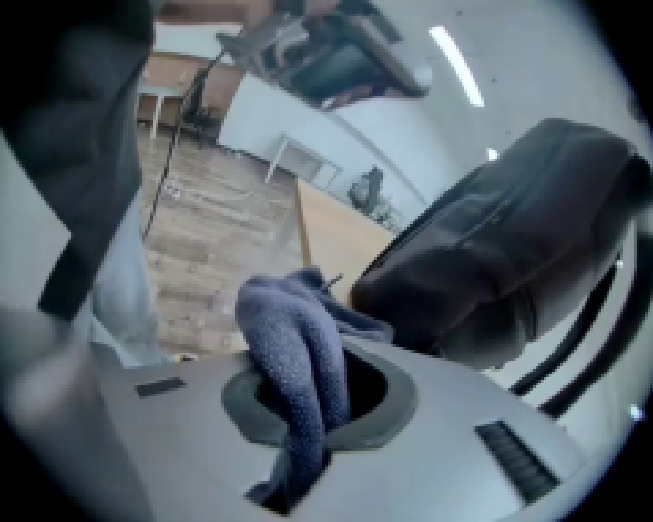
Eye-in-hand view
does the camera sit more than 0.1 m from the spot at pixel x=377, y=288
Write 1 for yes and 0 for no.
1
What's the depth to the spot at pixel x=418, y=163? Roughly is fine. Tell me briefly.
About 3.1 m.
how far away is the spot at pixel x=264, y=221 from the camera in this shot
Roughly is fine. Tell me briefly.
Approximately 1.5 m.
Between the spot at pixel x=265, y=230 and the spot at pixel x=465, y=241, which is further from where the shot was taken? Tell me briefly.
The spot at pixel x=265, y=230 is farther.
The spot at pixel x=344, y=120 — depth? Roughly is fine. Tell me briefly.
Looks like 2.3 m.
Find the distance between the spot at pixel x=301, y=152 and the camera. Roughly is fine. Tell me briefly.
Roughly 2.7 m.
